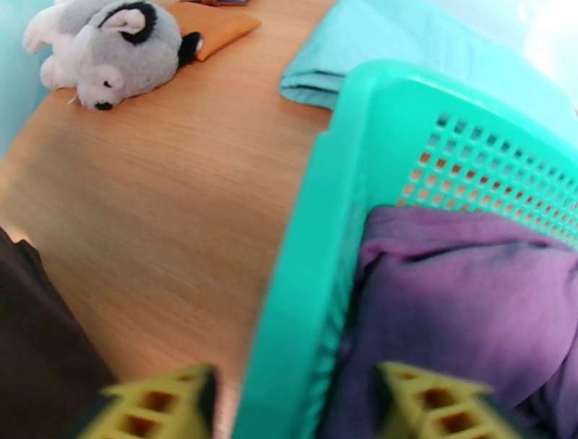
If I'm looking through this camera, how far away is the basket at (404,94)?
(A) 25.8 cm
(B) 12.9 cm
(B) 12.9 cm
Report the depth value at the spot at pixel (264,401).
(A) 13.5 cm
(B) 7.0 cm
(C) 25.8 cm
(B) 7.0 cm
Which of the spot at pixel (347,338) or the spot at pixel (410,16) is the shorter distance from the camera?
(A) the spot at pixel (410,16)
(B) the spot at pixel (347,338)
(B) the spot at pixel (347,338)
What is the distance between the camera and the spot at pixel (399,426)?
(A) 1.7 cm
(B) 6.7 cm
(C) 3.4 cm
(B) 6.7 cm
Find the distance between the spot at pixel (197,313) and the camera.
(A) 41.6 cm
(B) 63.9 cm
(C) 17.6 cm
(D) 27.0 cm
(C) 17.6 cm
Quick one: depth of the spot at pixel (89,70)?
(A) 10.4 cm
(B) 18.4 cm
(B) 18.4 cm
